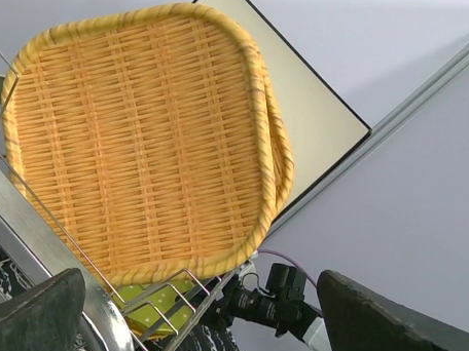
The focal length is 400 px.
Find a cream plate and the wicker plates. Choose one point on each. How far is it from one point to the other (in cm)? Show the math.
Cream plate: at (316, 108), depth ≈ 38.4 cm
Wicker plates: at (141, 134), depth ≈ 30.9 cm
Gap across the image ≈ 16.1 cm
Depth gap = 38.4 - 30.9 = 7.5 cm
Total distance = √(gap across the image² + depth gap²) = √(16.1² + 7.5²) = 17.8 cm
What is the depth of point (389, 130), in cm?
93.0
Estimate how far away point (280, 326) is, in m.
0.72
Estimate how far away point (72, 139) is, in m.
0.31
